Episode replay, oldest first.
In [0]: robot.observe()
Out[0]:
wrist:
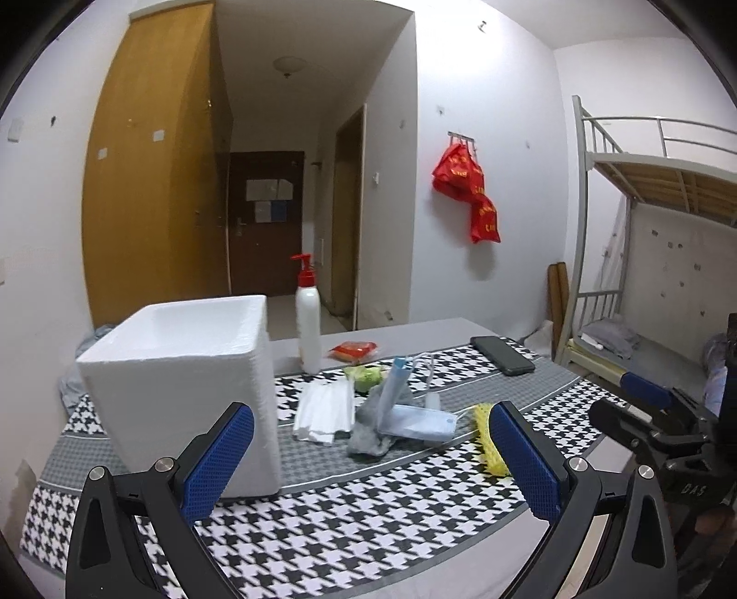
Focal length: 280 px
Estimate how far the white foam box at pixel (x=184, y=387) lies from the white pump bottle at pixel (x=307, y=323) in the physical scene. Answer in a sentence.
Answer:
From the white pump bottle at pixel (x=307, y=323) to the white foam box at pixel (x=184, y=387) it is 10.8 in.
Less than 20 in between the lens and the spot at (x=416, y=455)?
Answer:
Yes
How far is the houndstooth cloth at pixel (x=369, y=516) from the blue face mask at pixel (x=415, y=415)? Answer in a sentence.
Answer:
The distance separating the houndstooth cloth at pixel (x=369, y=516) and the blue face mask at pixel (x=415, y=415) is roughly 5.5 in.
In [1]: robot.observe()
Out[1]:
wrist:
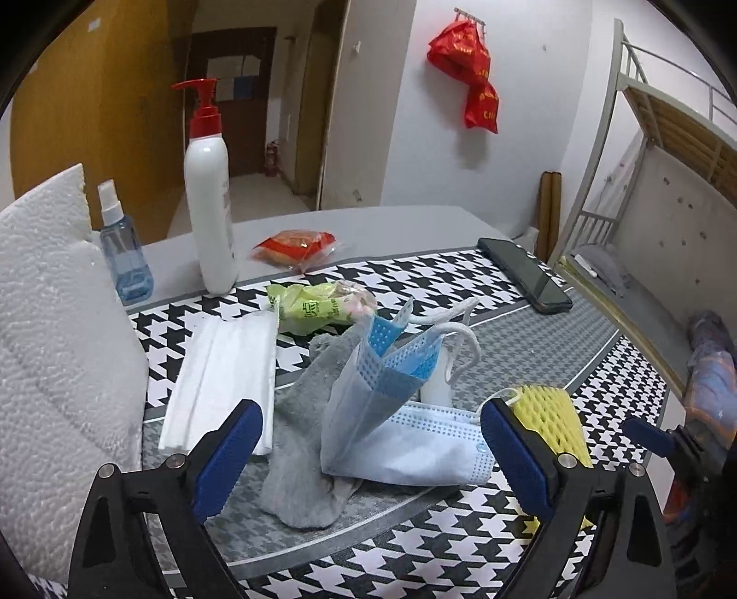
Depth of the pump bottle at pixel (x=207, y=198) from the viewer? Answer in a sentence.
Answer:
The pump bottle at pixel (x=207, y=198) appears at a camera distance of 7.2 in.
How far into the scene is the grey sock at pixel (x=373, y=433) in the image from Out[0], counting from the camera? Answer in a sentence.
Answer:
The depth of the grey sock at pixel (x=373, y=433) in the image from Out[0] is 12.4 in.
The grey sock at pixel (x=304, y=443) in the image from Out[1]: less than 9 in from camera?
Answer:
Yes
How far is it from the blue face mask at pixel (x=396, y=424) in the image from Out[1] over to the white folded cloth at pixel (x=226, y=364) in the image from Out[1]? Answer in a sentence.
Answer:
The blue face mask at pixel (x=396, y=424) in the image from Out[1] and the white folded cloth at pixel (x=226, y=364) in the image from Out[1] are 4.8 in apart.
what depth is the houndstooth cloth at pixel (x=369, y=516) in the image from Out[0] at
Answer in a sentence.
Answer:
The camera is separated from the houndstooth cloth at pixel (x=369, y=516) in the image from Out[0] by 8.6 in.
